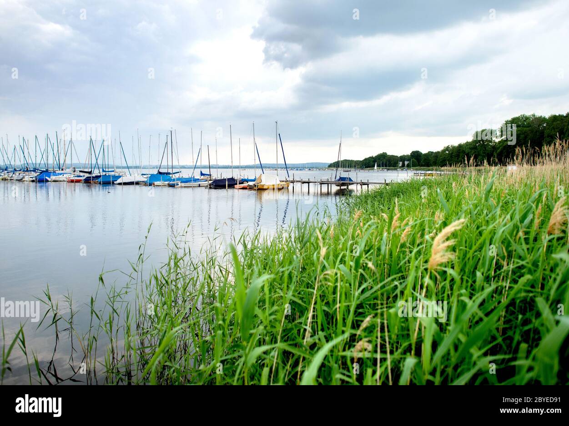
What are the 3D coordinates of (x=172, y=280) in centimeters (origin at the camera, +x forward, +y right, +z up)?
(571, -208, -126)

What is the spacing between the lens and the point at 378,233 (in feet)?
14.7

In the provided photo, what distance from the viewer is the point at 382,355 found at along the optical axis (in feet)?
7.02

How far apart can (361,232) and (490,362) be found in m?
2.66

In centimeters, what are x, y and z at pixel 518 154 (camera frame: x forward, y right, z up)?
(982, 760, 190)

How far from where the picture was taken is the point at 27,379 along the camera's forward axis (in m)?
5.03

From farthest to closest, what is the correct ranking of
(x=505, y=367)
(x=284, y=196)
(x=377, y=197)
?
(x=284, y=196) → (x=377, y=197) → (x=505, y=367)

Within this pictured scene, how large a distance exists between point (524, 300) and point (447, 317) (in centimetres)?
82

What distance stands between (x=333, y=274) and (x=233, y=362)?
1.56m

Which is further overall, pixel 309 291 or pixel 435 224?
pixel 435 224

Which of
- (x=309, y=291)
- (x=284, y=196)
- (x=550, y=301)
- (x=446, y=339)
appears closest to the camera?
(x=446, y=339)

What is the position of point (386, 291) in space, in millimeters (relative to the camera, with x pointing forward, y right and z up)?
(3127, 1049, -807)

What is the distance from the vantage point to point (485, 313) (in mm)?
2806

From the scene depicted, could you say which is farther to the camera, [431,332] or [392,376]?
[392,376]

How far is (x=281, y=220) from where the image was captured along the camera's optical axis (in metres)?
23.5

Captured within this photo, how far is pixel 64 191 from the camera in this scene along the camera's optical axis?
4798cm

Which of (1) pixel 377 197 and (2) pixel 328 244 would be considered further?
(1) pixel 377 197

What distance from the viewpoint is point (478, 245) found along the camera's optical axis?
3589mm

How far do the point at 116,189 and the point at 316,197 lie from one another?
35.8 metres

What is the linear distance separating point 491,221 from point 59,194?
172 ft

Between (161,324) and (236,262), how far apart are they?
3.00 m

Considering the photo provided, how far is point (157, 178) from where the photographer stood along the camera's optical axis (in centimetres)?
6341

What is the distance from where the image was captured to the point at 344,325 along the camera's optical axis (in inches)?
121
